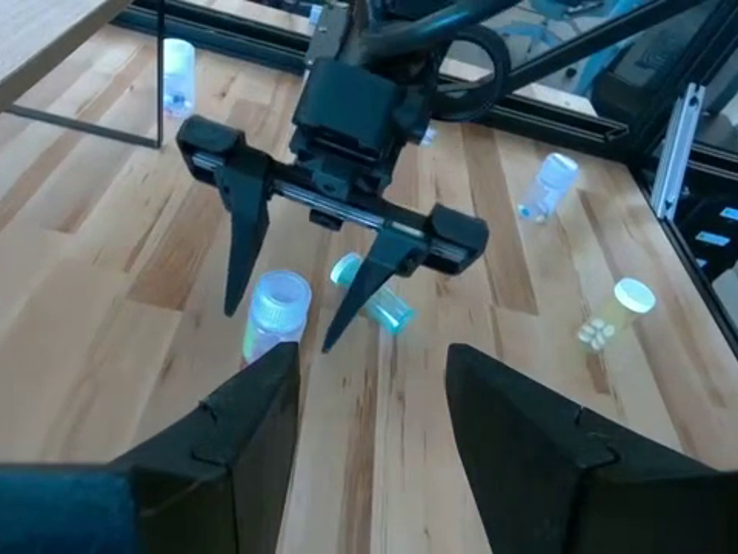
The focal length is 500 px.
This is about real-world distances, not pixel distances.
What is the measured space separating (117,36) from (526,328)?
530mm

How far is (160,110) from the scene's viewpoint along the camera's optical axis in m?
0.41

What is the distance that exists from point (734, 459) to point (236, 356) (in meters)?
0.35

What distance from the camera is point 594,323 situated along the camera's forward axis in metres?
0.40

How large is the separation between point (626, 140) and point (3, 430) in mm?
689

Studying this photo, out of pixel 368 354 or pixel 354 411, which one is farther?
pixel 368 354

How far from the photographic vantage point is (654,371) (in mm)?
403

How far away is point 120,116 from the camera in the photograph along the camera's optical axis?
439 mm

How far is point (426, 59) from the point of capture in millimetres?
249

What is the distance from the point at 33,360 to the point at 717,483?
314 mm

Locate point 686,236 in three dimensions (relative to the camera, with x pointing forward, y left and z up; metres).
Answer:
(0.718, -0.440, 0.056)

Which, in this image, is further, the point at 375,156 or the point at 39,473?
the point at 375,156

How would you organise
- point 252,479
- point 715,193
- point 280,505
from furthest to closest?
1. point 715,193
2. point 280,505
3. point 252,479

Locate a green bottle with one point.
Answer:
(375,302)

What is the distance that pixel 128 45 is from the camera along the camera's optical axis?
53.0cm

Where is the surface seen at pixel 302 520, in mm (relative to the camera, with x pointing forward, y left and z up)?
(253, 35, -126)

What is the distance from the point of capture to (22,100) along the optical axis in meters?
0.41

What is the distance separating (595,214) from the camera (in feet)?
1.80
